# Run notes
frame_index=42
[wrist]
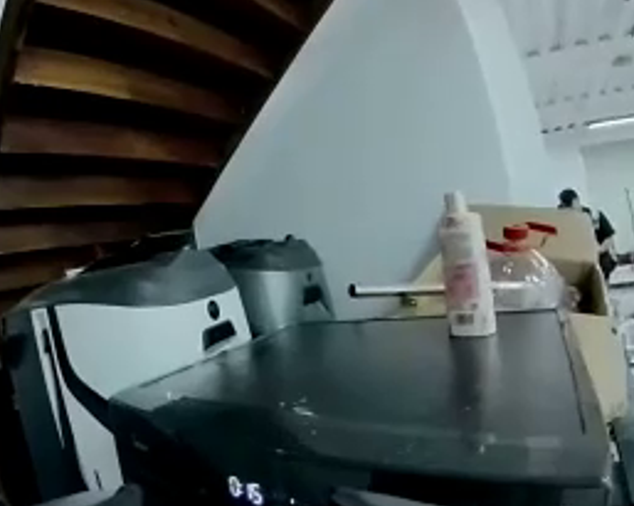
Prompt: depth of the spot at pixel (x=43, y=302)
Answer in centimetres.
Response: 75.2 cm.

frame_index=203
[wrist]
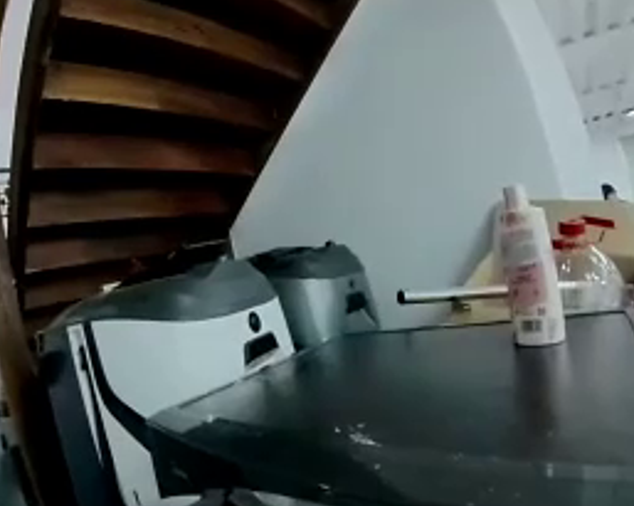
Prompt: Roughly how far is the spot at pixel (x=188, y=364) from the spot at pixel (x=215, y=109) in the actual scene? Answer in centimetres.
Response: 128.2 cm.

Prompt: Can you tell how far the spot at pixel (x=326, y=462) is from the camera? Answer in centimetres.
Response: 28.6 cm.

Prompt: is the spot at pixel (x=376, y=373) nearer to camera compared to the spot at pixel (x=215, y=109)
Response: Yes.

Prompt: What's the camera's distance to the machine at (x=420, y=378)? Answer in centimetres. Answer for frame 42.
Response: 42.2 cm.

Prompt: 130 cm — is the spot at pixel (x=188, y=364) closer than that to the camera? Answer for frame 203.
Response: Yes.

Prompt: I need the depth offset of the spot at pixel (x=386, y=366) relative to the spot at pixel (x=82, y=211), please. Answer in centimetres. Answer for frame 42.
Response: -114.8 cm.

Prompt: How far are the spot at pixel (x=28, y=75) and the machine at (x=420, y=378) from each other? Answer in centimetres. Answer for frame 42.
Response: 141.0 cm.

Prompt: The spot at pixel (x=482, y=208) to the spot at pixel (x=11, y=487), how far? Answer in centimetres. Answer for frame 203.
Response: 327.7 cm.

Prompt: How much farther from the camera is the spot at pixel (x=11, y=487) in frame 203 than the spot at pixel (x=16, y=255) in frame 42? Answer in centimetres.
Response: 22.3 cm.

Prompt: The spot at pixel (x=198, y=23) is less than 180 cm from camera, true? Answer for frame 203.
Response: Yes.

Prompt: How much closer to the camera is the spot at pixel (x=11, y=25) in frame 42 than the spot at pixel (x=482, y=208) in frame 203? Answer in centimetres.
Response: 74.4 cm.

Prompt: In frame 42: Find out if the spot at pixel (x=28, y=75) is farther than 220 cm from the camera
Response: No.

